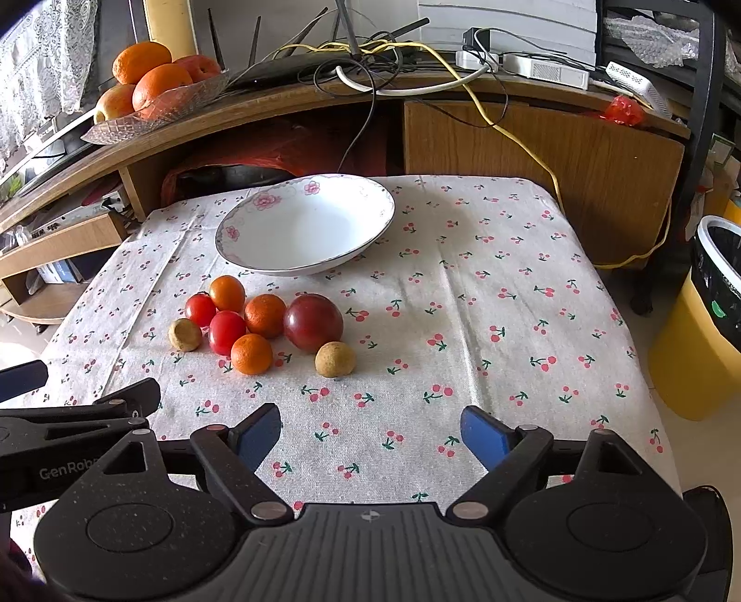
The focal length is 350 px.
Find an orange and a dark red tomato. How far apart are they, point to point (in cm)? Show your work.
Orange: pixel (250, 352), depth: about 22.7 cm
Dark red tomato: pixel (227, 327), depth: about 24.1 cm
Difference in the image plane: about 3.0 cm
Depth difference = 24.1 - 22.7 = 1.4 cm
Distance = sqrt(difference in the image plane^2 + depth difference^2) = sqrt(3.0^2 + 1.4^2) = 3.3 cm
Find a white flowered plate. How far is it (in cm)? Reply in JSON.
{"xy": [302, 226], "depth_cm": 35.8}
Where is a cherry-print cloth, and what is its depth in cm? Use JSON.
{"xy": [480, 299], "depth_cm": 26.6}
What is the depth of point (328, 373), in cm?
22.2
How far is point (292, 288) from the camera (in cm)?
30.1
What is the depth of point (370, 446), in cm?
19.5
